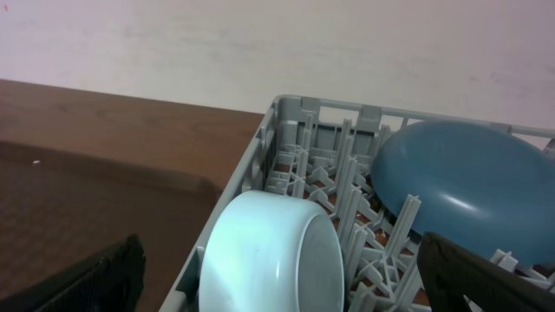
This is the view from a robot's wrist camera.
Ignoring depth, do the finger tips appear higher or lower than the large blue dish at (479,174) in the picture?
lower
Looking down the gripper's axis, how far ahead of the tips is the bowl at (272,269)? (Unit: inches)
1.4in
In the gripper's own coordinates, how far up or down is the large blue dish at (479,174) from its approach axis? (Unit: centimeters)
6.0cm down
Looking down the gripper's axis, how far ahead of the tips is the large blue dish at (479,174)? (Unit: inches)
6.7in
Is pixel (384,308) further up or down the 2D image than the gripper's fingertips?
down
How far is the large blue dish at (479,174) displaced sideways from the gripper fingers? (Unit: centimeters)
19.8cm right
